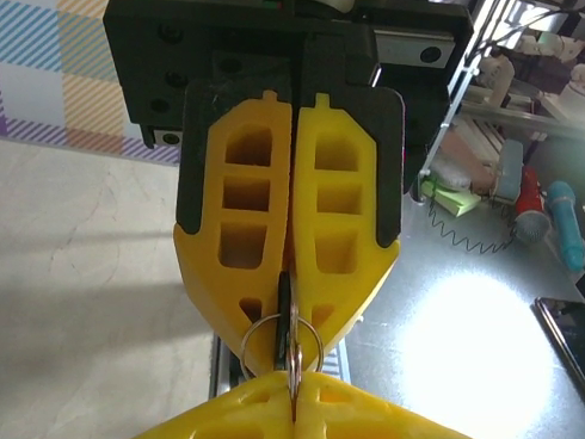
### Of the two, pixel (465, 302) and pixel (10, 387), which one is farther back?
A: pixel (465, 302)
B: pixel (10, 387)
A: pixel (465, 302)

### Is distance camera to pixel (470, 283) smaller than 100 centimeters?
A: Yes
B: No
A: Yes

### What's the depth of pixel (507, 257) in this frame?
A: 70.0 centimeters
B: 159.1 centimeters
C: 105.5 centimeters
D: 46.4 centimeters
A: 70.0 centimeters

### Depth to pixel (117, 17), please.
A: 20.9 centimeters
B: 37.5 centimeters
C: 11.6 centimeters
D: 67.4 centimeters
C: 11.6 centimeters

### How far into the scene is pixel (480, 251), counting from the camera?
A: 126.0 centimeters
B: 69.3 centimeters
B: 69.3 centimeters

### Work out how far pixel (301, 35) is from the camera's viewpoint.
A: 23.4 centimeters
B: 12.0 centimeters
B: 12.0 centimeters

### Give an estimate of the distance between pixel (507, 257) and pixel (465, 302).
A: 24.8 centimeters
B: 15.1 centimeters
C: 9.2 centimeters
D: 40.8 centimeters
B: 15.1 centimeters

